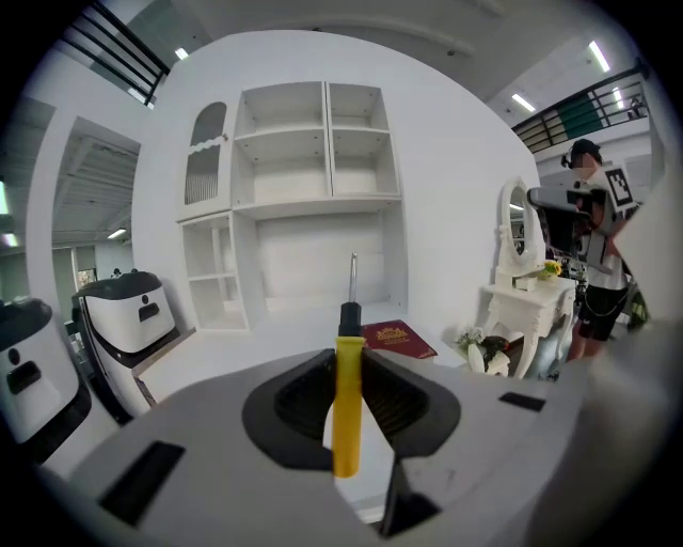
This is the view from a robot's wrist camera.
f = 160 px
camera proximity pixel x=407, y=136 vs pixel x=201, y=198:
pixel x=201, y=198
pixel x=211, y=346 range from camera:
48.3 cm
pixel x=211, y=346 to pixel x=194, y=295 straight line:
25.4 cm
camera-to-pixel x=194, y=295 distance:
56.2 cm
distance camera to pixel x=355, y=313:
11.3 cm
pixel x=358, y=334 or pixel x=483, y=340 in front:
pixel x=358, y=334
